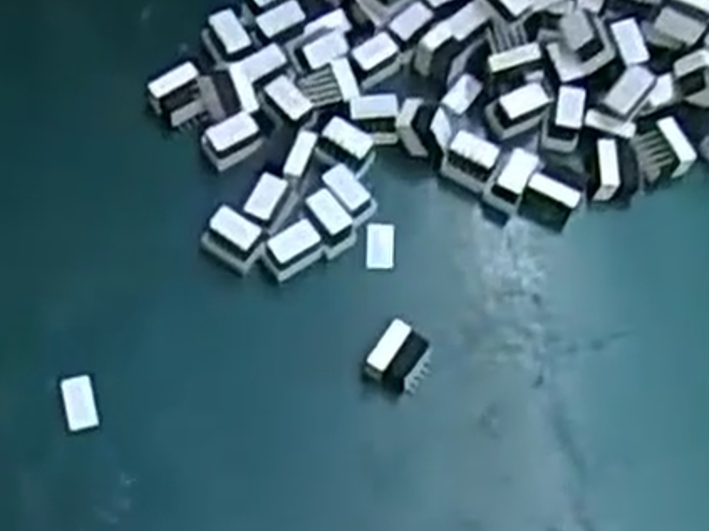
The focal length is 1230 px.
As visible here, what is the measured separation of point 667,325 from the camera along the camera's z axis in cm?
29.3

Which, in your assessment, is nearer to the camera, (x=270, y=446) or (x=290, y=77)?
(x=270, y=446)

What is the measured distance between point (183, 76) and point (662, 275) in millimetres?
126

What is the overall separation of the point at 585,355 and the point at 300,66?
0.327 feet

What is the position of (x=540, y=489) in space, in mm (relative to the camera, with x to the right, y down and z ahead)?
(41, 49, 273)

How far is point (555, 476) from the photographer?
0.901 feet

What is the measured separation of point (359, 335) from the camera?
284mm

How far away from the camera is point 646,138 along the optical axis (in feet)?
0.993

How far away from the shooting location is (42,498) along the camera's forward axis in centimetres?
26.7

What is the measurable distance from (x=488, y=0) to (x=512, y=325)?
3.25 inches

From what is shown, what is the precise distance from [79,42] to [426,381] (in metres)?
0.135

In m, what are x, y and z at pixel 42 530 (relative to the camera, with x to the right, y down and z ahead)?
(-0.067, 0.057, 0.264)

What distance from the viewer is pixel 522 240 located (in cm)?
30.4

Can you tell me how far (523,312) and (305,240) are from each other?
0.055 m

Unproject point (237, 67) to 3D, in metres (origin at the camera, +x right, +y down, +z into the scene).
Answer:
(-0.029, -0.048, 0.300)

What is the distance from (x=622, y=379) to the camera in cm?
28.7

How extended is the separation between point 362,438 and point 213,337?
0.136 ft

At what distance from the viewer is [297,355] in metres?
0.283

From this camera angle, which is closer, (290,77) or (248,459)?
(248,459)

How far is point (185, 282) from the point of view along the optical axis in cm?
29.0
